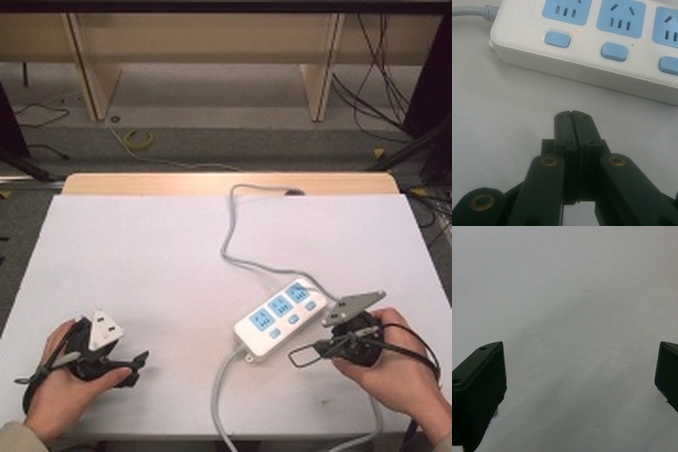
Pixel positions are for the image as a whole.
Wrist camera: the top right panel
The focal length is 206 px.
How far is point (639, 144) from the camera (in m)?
0.160
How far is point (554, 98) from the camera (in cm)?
16.9
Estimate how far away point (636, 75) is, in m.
0.144
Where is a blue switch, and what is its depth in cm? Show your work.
Pixel: (614, 51)
Edge pixels: (601, 48), (626, 54)
Apparent size = √((626 - 601)² + (54 - 48)²) = 26 px
True size ≈ 1.8 cm
Depth = focal length × true size / apparent size = 206 × 1.8 / 26 = 14.3 cm
